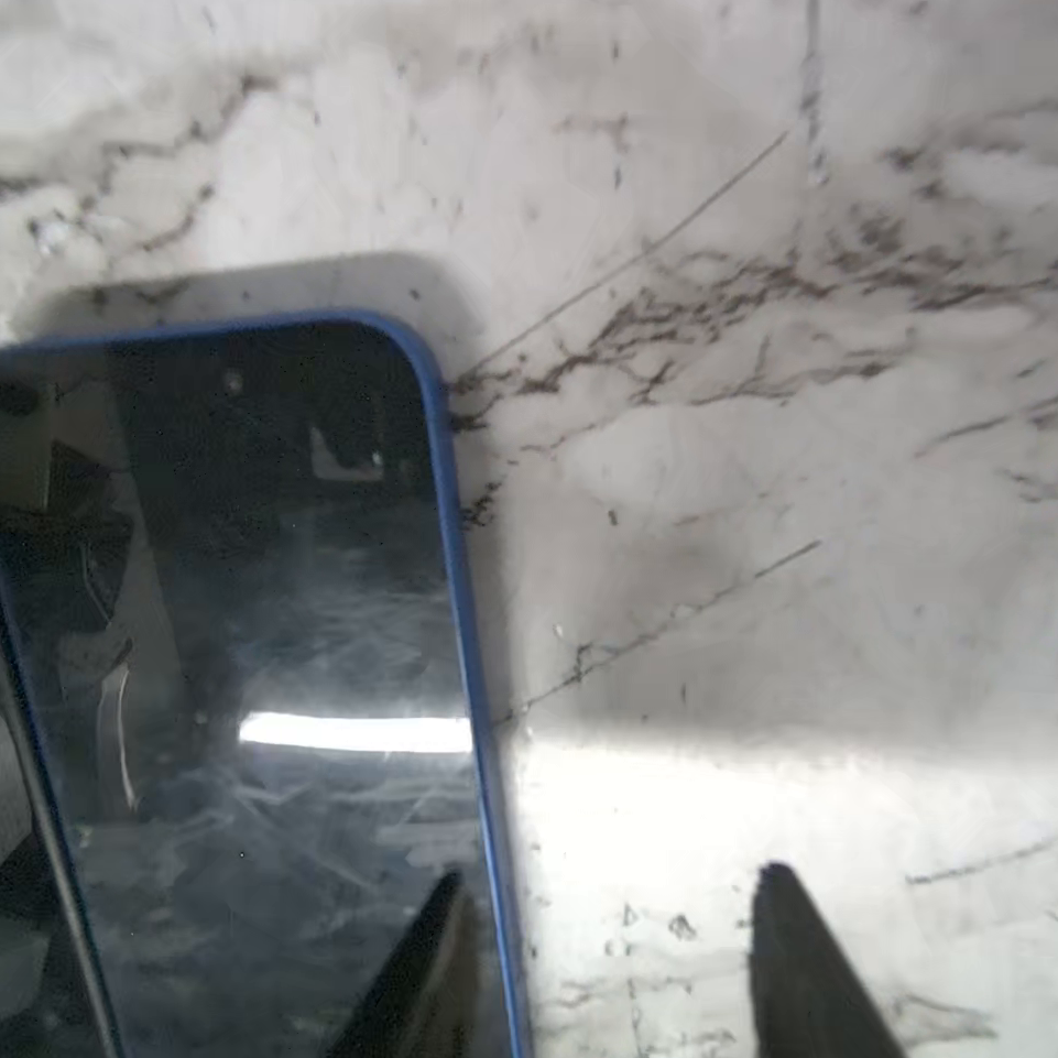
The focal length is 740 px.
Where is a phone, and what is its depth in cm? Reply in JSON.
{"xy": [217, 476], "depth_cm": 10.7}
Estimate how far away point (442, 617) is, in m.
0.109
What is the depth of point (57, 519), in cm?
11.0
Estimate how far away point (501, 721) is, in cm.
12.2
